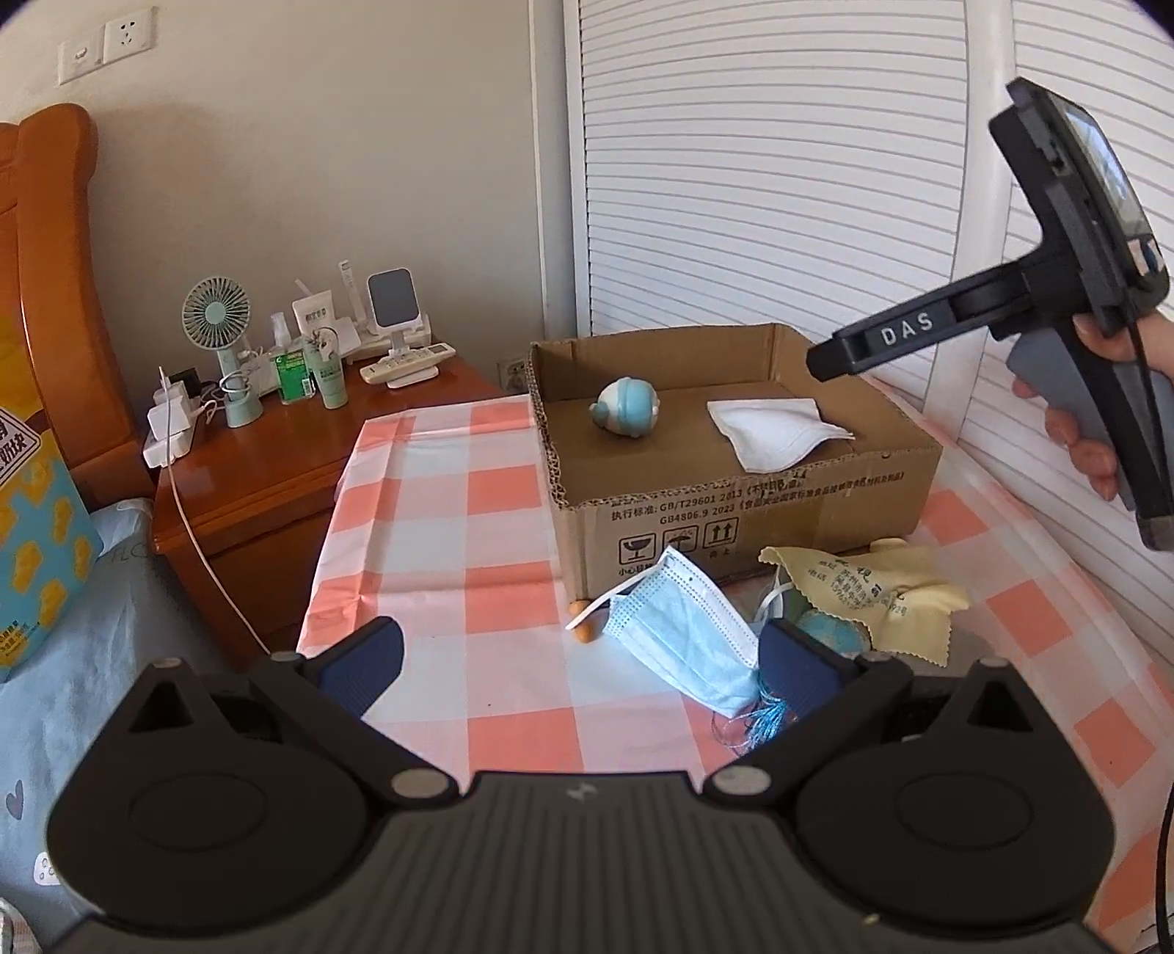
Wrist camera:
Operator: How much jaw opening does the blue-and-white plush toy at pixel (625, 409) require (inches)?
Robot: 1.9 in
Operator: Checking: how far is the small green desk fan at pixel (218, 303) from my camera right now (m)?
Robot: 0.579 m
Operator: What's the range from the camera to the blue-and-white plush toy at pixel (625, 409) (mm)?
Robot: 412 mm
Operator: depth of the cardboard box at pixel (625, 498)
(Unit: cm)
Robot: 26.9 cm
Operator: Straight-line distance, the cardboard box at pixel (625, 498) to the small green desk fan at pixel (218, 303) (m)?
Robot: 0.642 m
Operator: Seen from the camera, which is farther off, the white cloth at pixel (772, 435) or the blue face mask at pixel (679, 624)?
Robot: the white cloth
